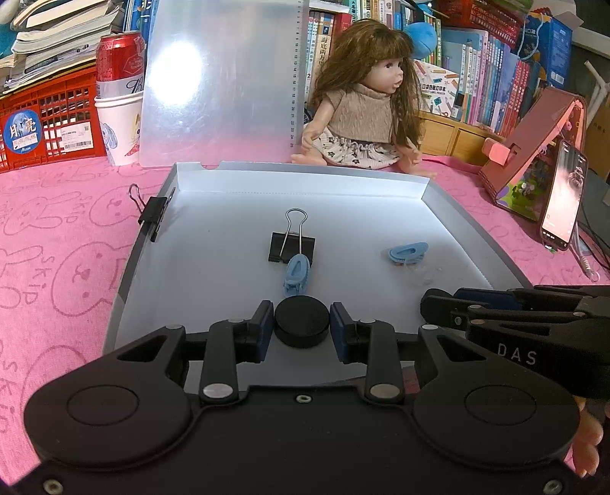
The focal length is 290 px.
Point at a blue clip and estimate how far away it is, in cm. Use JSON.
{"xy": [411, 253], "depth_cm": 23.5}
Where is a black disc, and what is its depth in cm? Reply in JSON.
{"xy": [301, 318], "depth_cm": 15.1}
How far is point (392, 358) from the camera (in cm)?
7.4
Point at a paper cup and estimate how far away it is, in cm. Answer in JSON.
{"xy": [119, 114], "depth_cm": 27.6}
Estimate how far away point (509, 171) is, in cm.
36.7
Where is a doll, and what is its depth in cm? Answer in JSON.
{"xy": [365, 124], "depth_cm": 38.0}
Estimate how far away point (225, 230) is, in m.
0.233
